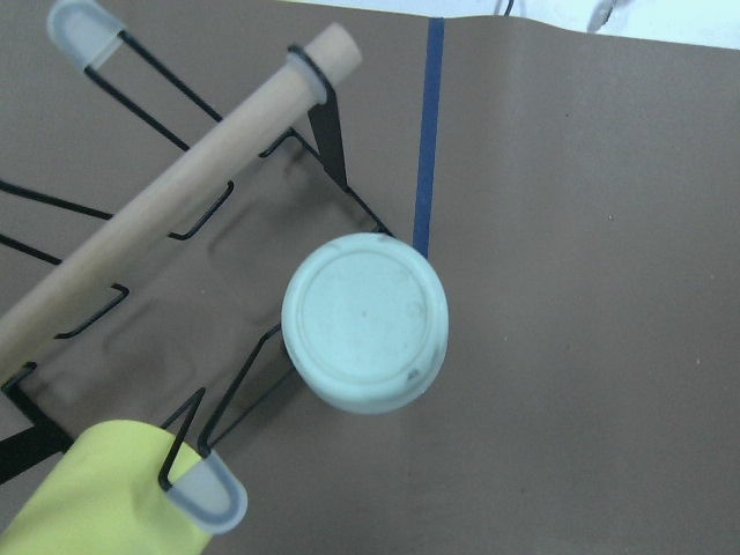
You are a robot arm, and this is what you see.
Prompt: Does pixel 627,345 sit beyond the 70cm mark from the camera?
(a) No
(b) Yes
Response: a

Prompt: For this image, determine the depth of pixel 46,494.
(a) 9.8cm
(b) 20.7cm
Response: b

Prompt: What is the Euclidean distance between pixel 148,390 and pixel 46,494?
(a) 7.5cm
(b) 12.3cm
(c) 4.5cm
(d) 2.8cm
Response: b

